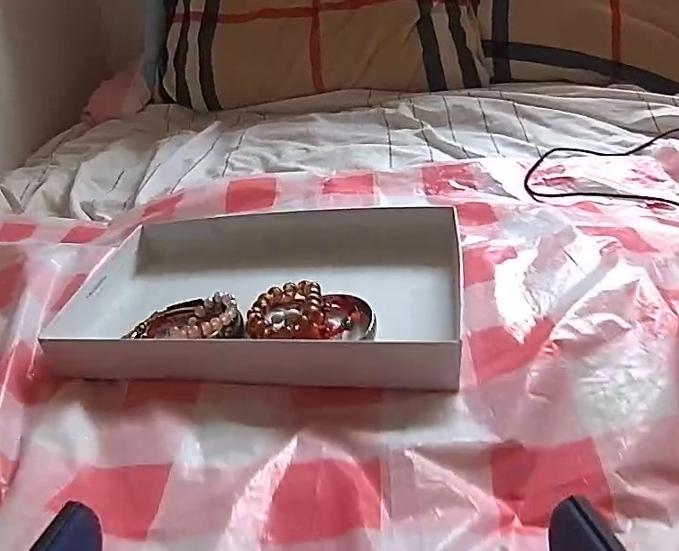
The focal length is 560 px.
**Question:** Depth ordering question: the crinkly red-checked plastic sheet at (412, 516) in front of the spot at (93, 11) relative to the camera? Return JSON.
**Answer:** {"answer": true}

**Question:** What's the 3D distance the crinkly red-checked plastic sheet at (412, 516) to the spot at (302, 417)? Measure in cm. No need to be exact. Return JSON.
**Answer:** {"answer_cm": 10}

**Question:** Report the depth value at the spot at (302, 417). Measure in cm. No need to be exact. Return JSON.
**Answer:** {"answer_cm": 31}

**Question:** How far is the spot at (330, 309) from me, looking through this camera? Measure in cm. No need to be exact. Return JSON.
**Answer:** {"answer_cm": 39}

